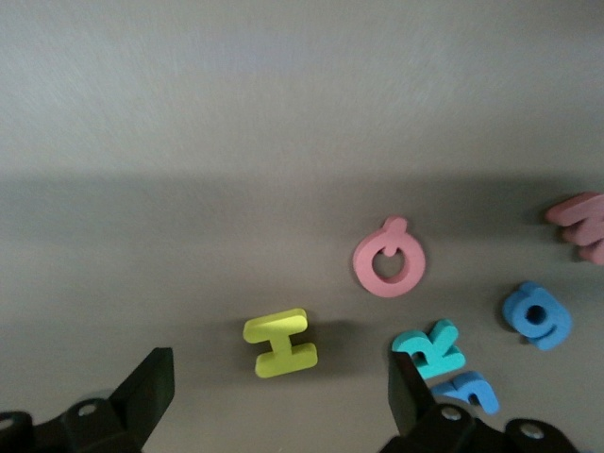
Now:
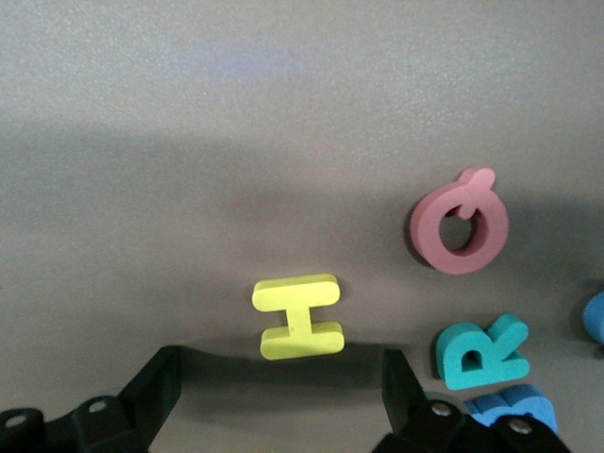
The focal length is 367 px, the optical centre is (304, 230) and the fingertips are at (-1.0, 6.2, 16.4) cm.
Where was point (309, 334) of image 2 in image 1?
[289, 355]
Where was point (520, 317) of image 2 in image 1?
[452, 320]
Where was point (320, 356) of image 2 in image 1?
[301, 370]
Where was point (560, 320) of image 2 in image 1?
[485, 318]
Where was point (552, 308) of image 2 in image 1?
[477, 310]
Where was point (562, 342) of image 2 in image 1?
[491, 334]
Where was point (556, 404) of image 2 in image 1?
[493, 384]
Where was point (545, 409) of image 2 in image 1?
[486, 389]
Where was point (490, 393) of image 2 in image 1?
[442, 382]
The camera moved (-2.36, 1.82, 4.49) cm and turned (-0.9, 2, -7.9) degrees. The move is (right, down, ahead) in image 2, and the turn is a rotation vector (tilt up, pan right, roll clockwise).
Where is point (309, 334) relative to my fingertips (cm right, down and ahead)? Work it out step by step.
Match in image 1: (289, 355)
Lens distortion: small
With the camera's turn undone = (289, 355) rotated by (0.9, -2, 7.9) degrees = (260, 345)
Disparity in x = 260 - 309 = -49 px
Pixels from centre = 260 - 304 = -44 px
Depth = (focal length · move right - pixels from centre · move ahead) / disparity = (367 · (-2.36) - (-44) · 4.49) / (-49) = (-866.12 - (-197.56)) / (-49) = -668.56 / (-49) = 13.6 cm
Right of the camera = (x - centre x) · depth / focal length = (309 - 304) · 13.6 / 367 = 0.2 cm
Down from the camera = (y - centre y) · depth / focal length = (334 - 230) · 13.6 / 367 = 3.9 cm
From the fingertips = (right, down, depth) - fingertips = (0.2, 3.9, 13.6) - (-1.0, 6.2, 16.4) = (1.2, -2.3, -2.8) cm
Between the fingers? no
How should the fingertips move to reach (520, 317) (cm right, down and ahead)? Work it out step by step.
Match in image 1: (452, 320)
Lens distortion: small
With the camera's turn undone = (452, 320) rotated by (0.9, -2, 7.9) degrees = (424, 331)
Disparity in x = 424 - 520 = -96 px
Pixels from centre = 424 - 304 = 120 px
Depth = (focal length · move right - pixels from centre · move ahead) / disparity = (367 · (-2.36) - 120 · 4.49) / (-96) = (-866.12 - 538.8) / (-96) = -1404.92 / (-96) = 14.6 cm
Right of the camera = (x - centre x) · depth / focal length = (520 - 304) · 14.6 / 367 = 8.6 cm
Down from the camera = (y - centre y) · depth / focal length = (317 - 230) · 14.6 / 367 = 3.5 cm
From the fingertips = (right, down, depth) - fingertips = (8.6, 3.5, 14.6) - (-1.0, 6.2, 16.4) = (9.6, -2.7, -1.8) cm
Between the fingers? no
